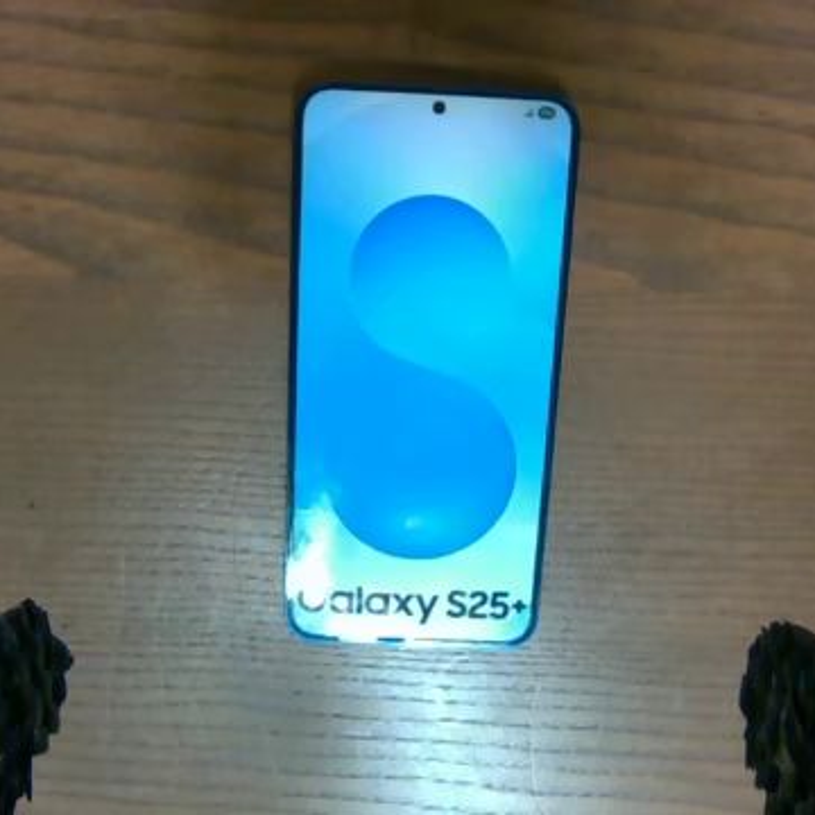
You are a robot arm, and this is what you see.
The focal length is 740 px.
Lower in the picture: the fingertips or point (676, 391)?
In the picture, the fingertips appear lower than point (676, 391).
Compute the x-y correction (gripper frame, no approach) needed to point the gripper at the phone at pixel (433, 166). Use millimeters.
The alignment correction needed for the phone at pixel (433, 166) in the gripper frame is 9mm to the right and 44mm up.
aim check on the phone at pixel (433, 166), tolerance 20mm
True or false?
false
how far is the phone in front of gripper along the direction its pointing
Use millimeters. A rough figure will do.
For the fingertips to be even with the phone, the arm must advance 131mm.
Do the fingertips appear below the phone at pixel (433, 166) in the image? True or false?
True.
